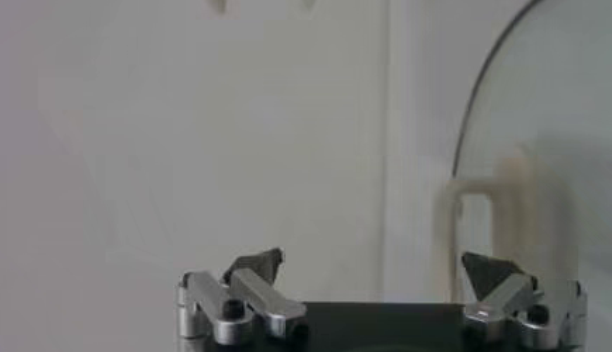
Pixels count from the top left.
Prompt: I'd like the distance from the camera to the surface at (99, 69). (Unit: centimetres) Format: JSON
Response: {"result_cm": 57.0}

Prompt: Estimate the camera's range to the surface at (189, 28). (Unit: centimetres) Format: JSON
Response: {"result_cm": 57.1}

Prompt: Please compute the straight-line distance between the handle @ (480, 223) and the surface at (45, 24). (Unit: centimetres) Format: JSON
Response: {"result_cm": 53.4}

